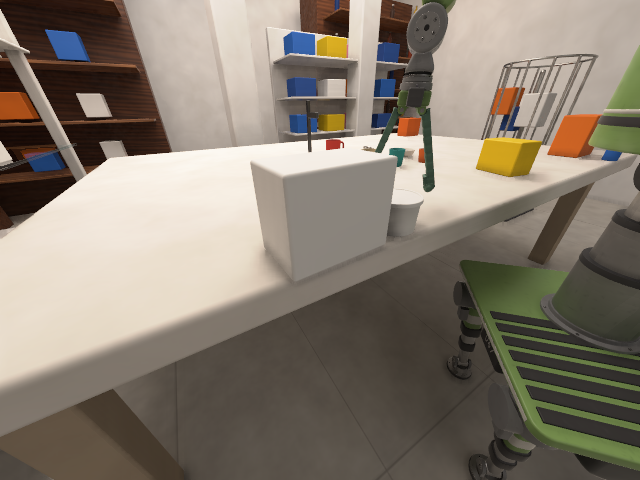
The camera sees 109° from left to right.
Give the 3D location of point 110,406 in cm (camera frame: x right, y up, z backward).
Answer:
(-44.1, -35.0, -47.9)

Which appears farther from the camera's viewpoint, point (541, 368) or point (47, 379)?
point (541, 368)

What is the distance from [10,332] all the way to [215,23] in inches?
100.40

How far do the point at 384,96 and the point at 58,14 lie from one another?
371.0 cm

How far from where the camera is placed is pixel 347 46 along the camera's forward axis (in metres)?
2.97

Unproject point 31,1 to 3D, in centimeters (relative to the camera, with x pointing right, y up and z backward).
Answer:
(-266.4, 220.2, -210.2)

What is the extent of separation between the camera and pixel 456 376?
0.99 m

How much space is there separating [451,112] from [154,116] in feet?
15.11

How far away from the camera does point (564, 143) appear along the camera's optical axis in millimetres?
1234

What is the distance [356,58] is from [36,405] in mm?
3697

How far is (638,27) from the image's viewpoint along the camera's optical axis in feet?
7.43

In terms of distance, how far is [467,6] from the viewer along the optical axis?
3.40 metres

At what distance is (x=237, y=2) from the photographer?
191.2 centimetres

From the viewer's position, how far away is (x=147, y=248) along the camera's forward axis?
0.49 metres

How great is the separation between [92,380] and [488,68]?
496.9cm

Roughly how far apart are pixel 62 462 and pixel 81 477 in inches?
2.85

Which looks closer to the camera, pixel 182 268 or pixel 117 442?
pixel 182 268

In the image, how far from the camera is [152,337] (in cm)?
30.7

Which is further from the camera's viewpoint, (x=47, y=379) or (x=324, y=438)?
(x=324, y=438)

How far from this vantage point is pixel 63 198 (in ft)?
2.61

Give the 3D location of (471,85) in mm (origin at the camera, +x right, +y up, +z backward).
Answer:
(2407, 2454, -3616)

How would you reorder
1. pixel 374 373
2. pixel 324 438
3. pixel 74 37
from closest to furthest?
pixel 324 438, pixel 374 373, pixel 74 37

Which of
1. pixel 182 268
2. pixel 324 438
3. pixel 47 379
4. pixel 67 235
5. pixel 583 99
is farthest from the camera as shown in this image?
pixel 583 99
